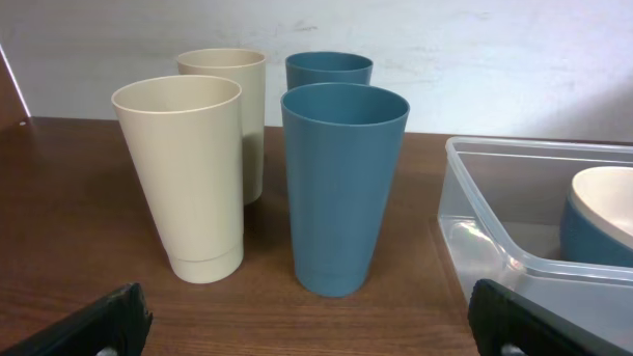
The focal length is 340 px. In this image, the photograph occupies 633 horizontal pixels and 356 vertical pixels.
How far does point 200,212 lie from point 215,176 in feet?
0.107

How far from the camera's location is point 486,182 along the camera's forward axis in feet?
1.220

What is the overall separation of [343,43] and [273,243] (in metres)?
0.361

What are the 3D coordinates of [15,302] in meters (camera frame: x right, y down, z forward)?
(-0.257, 0.106, 0.280)

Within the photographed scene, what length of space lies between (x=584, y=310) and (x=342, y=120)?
0.217 meters

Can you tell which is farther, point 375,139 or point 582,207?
point 582,207

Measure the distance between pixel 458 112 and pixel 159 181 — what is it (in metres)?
0.530

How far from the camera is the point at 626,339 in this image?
0.781ft

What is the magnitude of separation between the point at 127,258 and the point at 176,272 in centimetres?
6.2

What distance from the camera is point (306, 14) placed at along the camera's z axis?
53.1cm

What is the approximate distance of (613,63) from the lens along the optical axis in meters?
0.554

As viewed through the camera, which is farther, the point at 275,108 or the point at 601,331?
the point at 275,108

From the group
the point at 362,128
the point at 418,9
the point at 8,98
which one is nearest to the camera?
the point at 362,128

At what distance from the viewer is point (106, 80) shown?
0.597m

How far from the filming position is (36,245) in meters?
0.340

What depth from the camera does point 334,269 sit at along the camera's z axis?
0.906ft

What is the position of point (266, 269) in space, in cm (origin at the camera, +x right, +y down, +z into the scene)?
(-4.8, 8.8, 32.3)

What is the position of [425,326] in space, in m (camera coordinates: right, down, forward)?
(0.090, 0.122, 0.275)

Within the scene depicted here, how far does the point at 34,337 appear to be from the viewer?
63mm

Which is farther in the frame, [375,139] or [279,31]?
[279,31]

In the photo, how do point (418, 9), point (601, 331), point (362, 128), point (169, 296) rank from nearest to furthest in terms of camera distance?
point (362, 128)
point (601, 331)
point (169, 296)
point (418, 9)

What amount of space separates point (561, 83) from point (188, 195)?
62.9 cm

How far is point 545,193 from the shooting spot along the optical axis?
37.5cm
